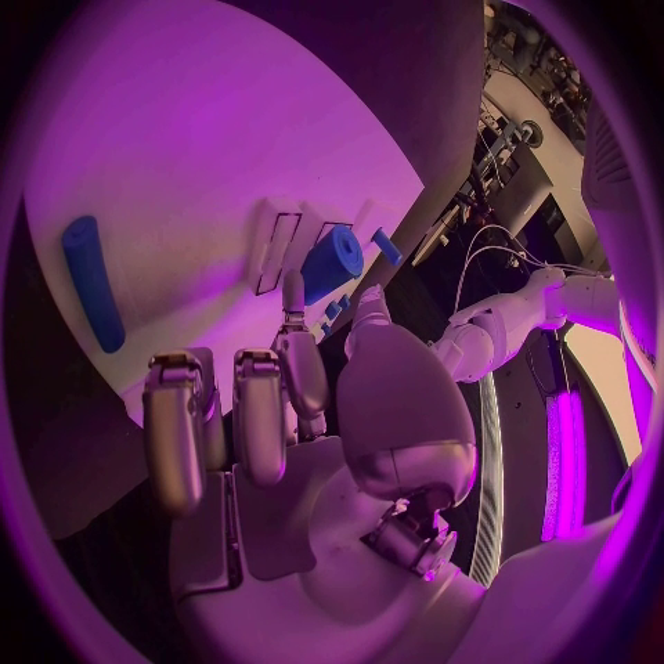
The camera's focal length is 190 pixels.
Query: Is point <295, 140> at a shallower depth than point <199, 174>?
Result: no
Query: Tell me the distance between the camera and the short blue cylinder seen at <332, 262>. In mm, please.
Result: 118 millimeters
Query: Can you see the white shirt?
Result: no
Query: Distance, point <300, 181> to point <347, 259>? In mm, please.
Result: 51 millimeters
